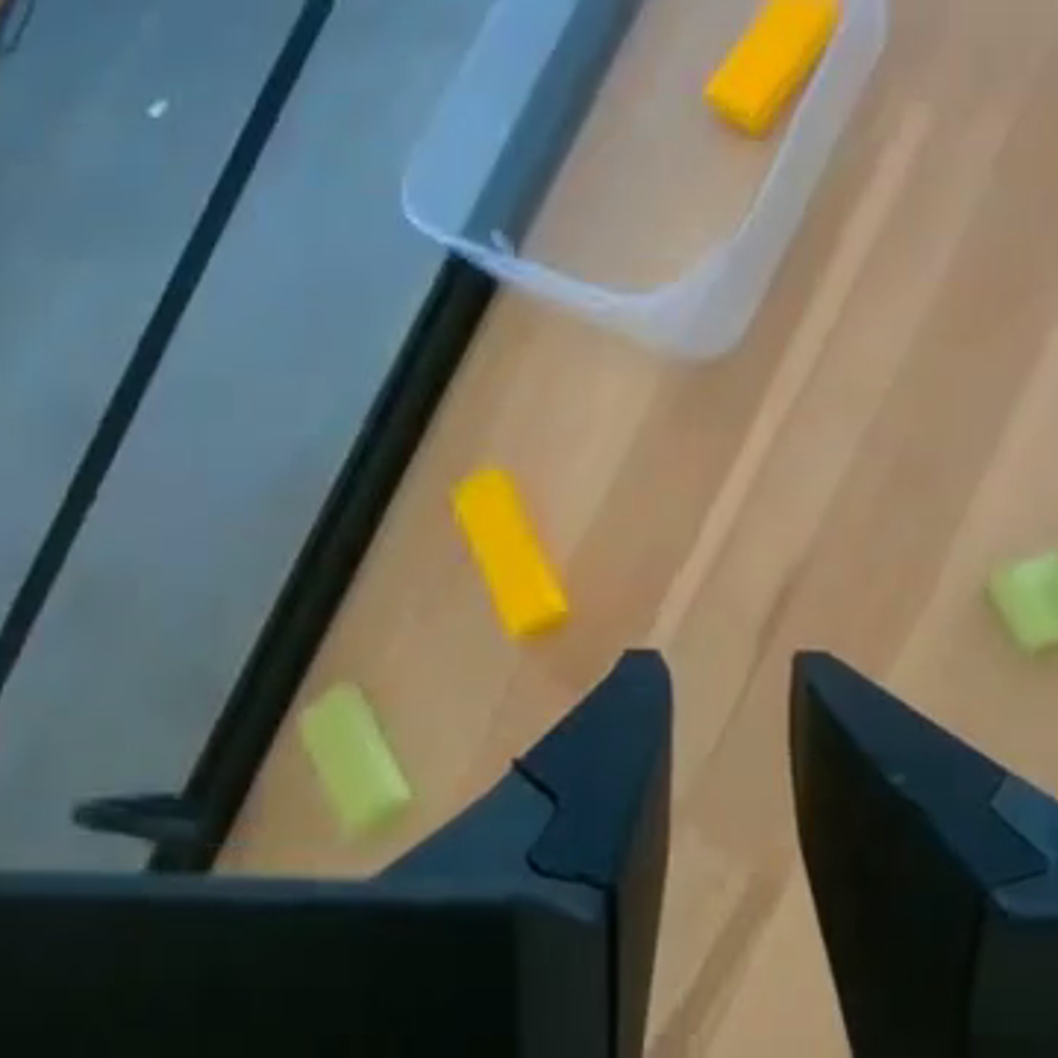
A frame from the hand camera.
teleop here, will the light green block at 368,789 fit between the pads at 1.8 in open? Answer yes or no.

Yes

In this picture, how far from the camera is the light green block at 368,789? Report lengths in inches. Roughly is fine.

About 16 in

